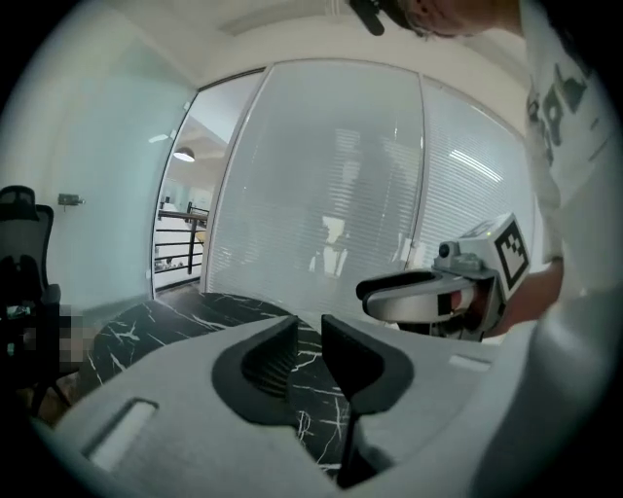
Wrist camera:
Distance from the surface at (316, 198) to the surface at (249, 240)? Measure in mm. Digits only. 427
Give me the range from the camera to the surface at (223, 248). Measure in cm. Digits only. 81.4
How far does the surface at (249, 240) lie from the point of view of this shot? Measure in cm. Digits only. 77.8
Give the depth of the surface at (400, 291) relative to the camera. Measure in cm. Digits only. 11.1
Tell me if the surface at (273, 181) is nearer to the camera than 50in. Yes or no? Yes
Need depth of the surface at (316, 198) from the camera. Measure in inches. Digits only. 27.6
